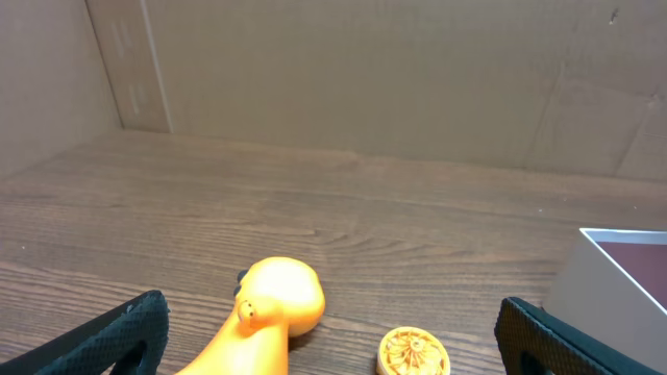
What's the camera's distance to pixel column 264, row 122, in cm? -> 61.8 centimetres
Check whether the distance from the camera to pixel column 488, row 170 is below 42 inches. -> Yes
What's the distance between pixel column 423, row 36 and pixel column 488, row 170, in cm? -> 24.6 centimetres
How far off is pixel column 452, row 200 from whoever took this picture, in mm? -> 486 millimetres
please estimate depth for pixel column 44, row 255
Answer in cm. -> 35.7 centimetres
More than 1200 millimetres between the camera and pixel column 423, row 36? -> No
